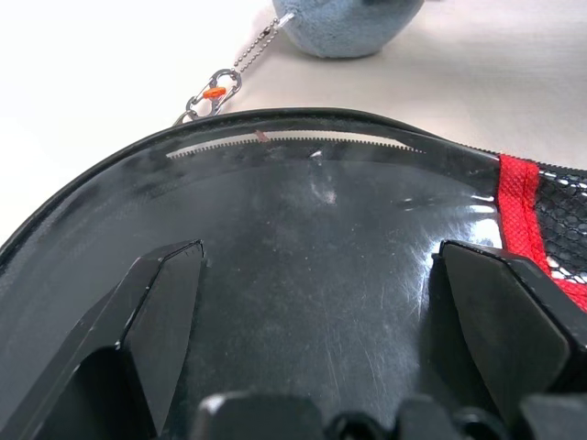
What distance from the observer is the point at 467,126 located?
16.3cm

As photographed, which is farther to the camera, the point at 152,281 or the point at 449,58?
the point at 449,58

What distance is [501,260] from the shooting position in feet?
0.25

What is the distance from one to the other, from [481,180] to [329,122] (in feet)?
0.18

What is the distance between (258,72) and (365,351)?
147 millimetres

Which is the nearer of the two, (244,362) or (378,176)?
(244,362)

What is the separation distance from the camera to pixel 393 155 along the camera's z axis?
0.13 meters

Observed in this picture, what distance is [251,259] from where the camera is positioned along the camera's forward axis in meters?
0.11

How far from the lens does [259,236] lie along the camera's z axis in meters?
0.11

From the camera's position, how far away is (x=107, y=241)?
110mm

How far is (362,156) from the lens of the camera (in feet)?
0.42

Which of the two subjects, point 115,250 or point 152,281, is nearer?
point 152,281

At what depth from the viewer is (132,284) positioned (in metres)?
0.07

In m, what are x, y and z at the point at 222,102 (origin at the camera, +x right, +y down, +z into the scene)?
(-0.033, -0.056, 0.168)

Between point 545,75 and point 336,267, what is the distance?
16.8 centimetres

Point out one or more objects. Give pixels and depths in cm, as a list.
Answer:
- small clasp (212, 92): 16.7 cm

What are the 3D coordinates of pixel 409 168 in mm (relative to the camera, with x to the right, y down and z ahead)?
(40, -18, 125)

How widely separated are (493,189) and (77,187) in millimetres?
134
